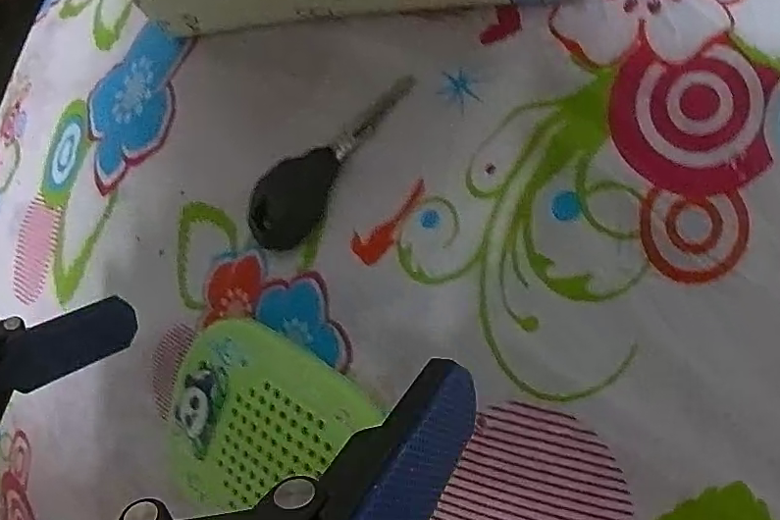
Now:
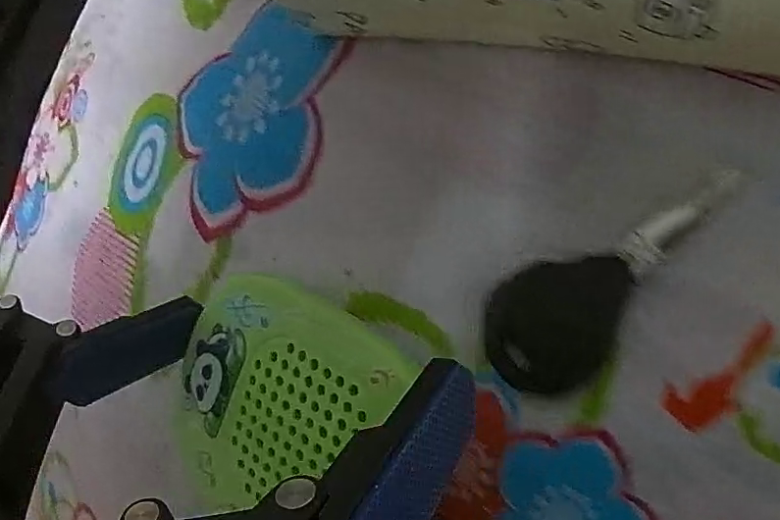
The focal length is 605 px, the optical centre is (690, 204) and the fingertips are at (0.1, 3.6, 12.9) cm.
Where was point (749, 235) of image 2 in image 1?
[413, 121]
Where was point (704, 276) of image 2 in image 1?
[382, 153]
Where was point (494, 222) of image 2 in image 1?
[265, 140]
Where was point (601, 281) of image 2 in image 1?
[318, 165]
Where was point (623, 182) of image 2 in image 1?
[343, 101]
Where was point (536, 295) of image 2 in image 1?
[278, 180]
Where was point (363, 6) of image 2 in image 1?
[192, 8]
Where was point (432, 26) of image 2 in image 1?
[235, 17]
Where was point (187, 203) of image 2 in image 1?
[92, 172]
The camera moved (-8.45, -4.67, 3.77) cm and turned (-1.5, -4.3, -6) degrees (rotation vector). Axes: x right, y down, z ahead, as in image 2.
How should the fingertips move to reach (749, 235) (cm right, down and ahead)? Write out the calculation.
Match in image 1: (413, 121)
Lens distortion: too large to triangulate
Depth ≈ 14.3 cm
Right of the camera = (x − centre x) × depth ÷ focal length = (749 − 690) × 14.3 ÷ 605 = 1.4 cm
Down from the camera = (y − centre y) × depth ÷ focal length = (235 − 204) × 14.3 ÷ 605 = 0.7 cm
From the fingertips = (right, down, depth) − fingertips = (1.4, 0.7, 14.3) − (0.1, 3.6, 12.9) = (1.3, -2.9, 1.4) cm
Between the fingers? no
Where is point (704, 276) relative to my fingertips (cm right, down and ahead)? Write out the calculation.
Match in image 1: (382, 153)
Lens distortion: too large to triangulate
Depth ≈ 14.1 cm
Right of the camera = (x − centre x) × depth ÷ focal length = (704 − 690) × 14.1 ÷ 605 = 0.3 cm
Down from the camera = (y − centre y) × depth ÷ focal length = (276 − 204) × 14.1 ÷ 605 = 1.7 cm
From the fingertips = (right, down, depth) − fingertips = (0.3, 1.7, 14.1) − (0.1, 3.6, 12.9) = (0.2, -1.9, 1.2) cm
Between the fingers? no
